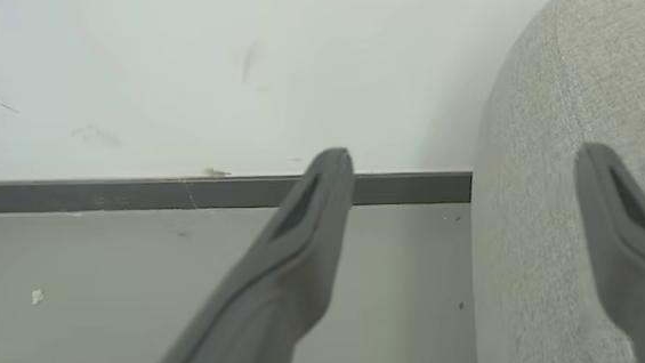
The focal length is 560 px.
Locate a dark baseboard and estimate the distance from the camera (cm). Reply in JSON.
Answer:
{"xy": [46, 195], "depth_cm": 65.6}

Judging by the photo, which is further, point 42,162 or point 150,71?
point 42,162

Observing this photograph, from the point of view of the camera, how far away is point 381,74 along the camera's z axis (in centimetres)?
47.2

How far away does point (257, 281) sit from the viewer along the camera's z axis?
3.18 inches

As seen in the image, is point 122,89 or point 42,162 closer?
point 122,89

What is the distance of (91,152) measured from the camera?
60.2cm

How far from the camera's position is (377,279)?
21.35 inches

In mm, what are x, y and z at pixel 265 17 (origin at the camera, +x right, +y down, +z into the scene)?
(-44, -129, 448)

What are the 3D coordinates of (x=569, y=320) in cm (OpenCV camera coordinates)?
(7.9, 4.5, 17.2)

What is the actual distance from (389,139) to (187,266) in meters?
0.24

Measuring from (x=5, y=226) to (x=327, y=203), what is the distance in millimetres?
668

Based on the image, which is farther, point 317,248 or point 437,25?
point 437,25

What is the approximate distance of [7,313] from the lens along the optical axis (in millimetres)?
593

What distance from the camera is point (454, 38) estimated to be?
0.43m

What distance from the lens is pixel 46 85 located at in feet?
1.77

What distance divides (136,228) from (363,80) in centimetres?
30.5

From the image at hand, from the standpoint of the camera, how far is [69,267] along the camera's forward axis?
61.7 centimetres

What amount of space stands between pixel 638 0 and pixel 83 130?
19.97 inches
